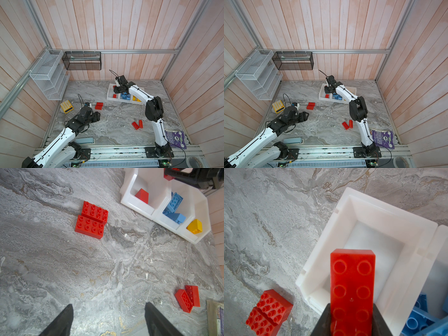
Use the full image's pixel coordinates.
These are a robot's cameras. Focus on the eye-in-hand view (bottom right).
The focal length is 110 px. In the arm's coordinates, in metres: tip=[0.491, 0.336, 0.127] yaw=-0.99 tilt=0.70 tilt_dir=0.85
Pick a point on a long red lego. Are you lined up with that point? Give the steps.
Long red lego: at (353, 287)
Going straight down, the gripper lands at: (349, 309)
Offset right in the image ≈ 0.008 m
Offset up in the image ≈ 0.020 m
Image right, in the arm's axes = (cos(yaw), sin(yaw)) = (cos(-0.99), sin(-0.99)) = (0.549, -0.836)
Image up, in the arm's axes = (-sin(yaw), cos(yaw)) = (0.836, 0.549)
Move = offset right · image right + offset up · image up = 0.008 · (0.549, -0.836) + 0.020 · (0.836, 0.549) = (0.021, 0.004) m
New position = tip + move = (0.491, 0.336) + (0.021, 0.004) = (0.512, 0.340) m
Length of the move = √(0.021² + 0.004²) = 0.021 m
Lined up (within 0.02 m)? 0.021 ≥ 0.02, so no
